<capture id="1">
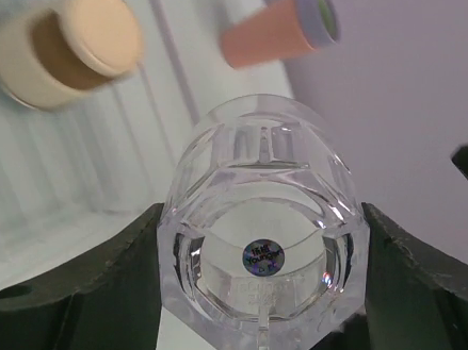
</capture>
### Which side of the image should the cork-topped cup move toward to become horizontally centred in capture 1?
right

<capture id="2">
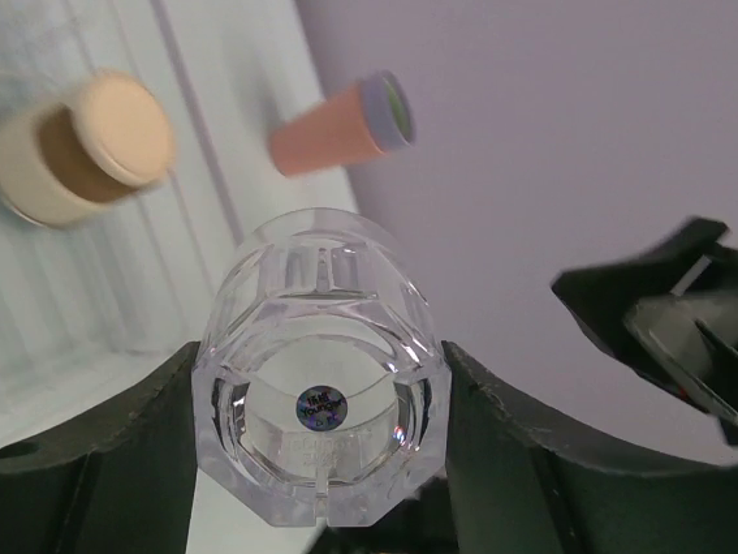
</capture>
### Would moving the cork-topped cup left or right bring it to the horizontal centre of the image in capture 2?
right

